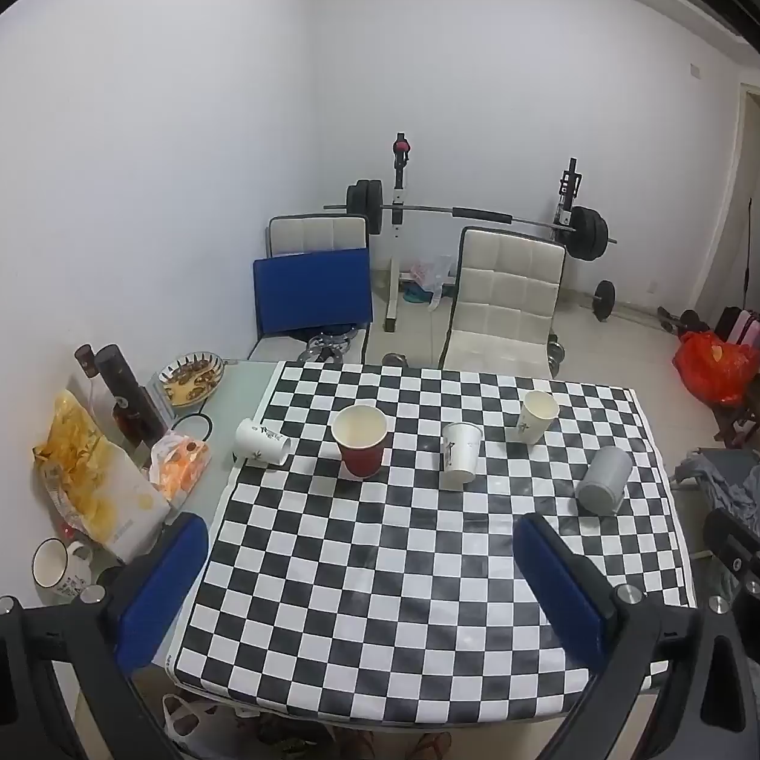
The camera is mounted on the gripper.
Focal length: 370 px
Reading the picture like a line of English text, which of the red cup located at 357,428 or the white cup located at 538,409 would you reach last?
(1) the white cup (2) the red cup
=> (1) the white cup
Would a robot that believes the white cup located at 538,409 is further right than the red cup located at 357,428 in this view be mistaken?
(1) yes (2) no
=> (2) no
